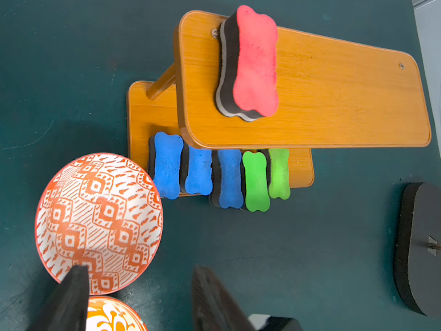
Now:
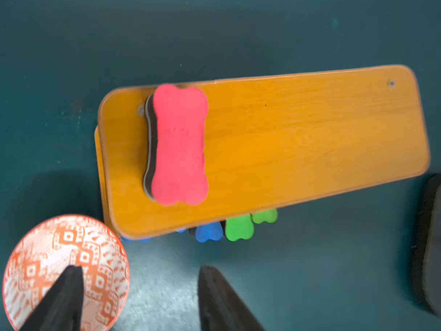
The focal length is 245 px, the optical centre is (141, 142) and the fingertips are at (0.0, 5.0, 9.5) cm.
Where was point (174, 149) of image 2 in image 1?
[252, 62]
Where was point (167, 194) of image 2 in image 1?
[245, 100]
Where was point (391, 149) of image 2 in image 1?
[404, 120]
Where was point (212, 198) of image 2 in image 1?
[271, 125]
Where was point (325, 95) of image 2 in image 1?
[355, 61]
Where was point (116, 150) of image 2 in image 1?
[193, 63]
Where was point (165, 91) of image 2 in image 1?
[245, 11]
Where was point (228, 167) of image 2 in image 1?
[283, 103]
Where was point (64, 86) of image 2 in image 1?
[101, 42]
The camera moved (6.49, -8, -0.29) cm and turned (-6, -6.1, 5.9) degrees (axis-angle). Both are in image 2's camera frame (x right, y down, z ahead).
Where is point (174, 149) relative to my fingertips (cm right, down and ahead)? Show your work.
Match in image 1: (252, 62)
Lens distortion: small
Corrected for the turn = (252, 62) rotated by (6, 6.1, -5.9) degrees = (280, 13)
Parallax in y = 13 − 149 = -136 px
Pixels from centre = 13 − 142 = -129 px
Depth = (focal length × move down − pixels from centre × move ahead) ÷ parallax = (245 × (-8) − (-129) × (-0.29)) ÷ (-136) = (-1960 − 37.41) ÷ (-136) = -1997.41 ÷ (-136) = 14.7 cm
Right of the camera = (x − centre x) × depth ÷ focal length = (174 − 141) × 14.7 ÷ 245 = 2.0 cm
Down from the camera = (y − centre y) × depth ÷ focal length = (149 − 142) × 14.7 ÷ 245 = 0.4 cm
Offset = (right, down, depth) − fingertips = (2.0, 0.4, 14.7) − (0.0, 5.0, 9.5) = (2.0, -4.6, 5.2) cm
Would the fingertips close on that exact spot? no
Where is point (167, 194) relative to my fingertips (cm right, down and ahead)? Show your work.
Match in image 1: (245, 100)
Lens distortion: small
Corrected for the turn = (245, 100) rotated by (6, 6.1, -5.9) degrees = (274, 57)
Parallax in y = 57 − 194 = -137 px
Pixels from centre = 57 − 142 = -85 px
Depth = (focal length × move down − pixels from centre × move ahead) ÷ parallax = (245 × (-8) − (-85) × (-0.29)) ÷ (-137) = (-1960 − 24.65) ÷ (-137) = -1984.65 ÷ (-137) = 14.5 cm
Right of the camera ≈ 1.5 cm
Down from the camera ≈ 2.9 cm
Offset = (right, down, depth) − fingertips = (1.5, 2.9, 14.5) − (0.0, 5.0, 9.5) = (1.5, -2.1, 5.0) cm
Would the fingertips close on that exact spot? no
